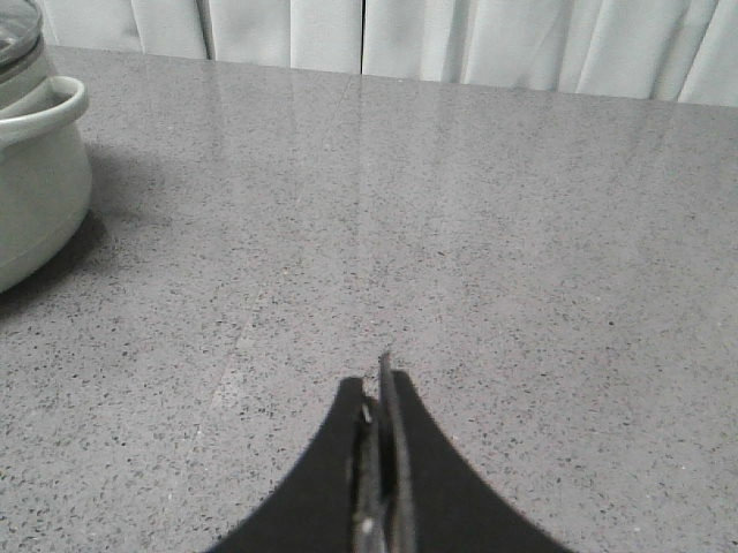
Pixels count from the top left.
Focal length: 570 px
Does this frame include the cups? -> No
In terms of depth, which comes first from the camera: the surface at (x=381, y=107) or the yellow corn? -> Not in this picture
